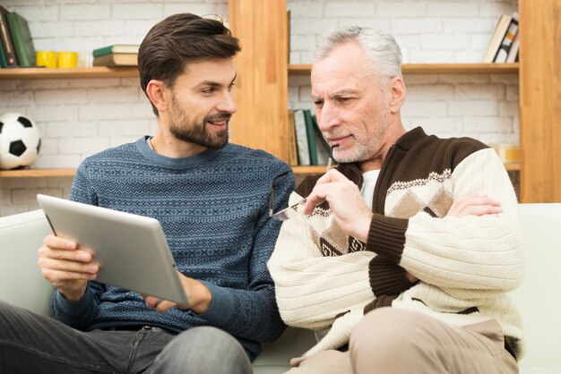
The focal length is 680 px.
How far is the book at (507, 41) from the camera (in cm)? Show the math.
Endpoints: (517, 15), (498, 62)
True span ~ 24.0 cm
Span in the image = sqrt((517 - 498)**2 + (62 - 15)**2) = 51 px
Distance from the camera = focal length * true span / span in the image = 680 * 24.0 / 51 = 320.0 cm
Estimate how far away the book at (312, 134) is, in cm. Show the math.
Endpoints: (308, 110), (315, 165)
True span ~ 25.8 cm
Span in the image = sqrt((315 - 308)**2 + (165 - 110)**2) = 55 px
Distance from the camera = focal length * true span / span in the image = 680 * 25.8 / 55 = 319.0 cm
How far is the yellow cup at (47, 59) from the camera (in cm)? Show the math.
Endpoints: (35, 59), (57, 59)
True span ~ 10.4 cm
Span in the image = 57 - 35 = 22 px
Distance from the camera = focal length * true span / span in the image = 680 * 10.4 / 22 = 321.5 cm
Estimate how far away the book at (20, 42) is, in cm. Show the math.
Endpoints: (14, 11), (29, 67)
True span ~ 26.5 cm
Span in the image = sqrt((29 - 14)**2 + (67 - 11)**2) = 58 px
Distance from the camera = focal length * true span / span in the image = 680 * 26.5 / 58 = 310.7 cm
